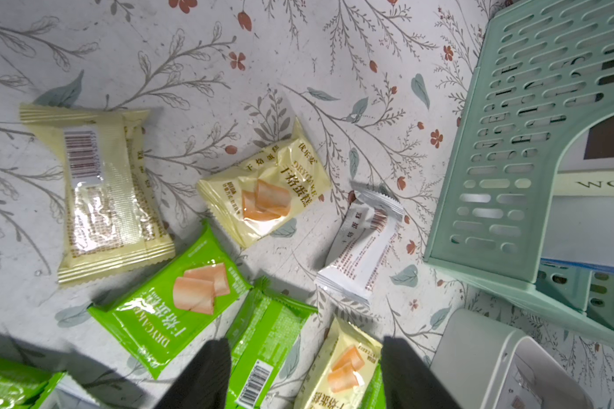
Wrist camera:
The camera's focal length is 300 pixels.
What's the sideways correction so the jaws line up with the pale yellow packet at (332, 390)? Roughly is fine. right: 2 cm
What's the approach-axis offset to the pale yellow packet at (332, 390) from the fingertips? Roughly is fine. 6 cm
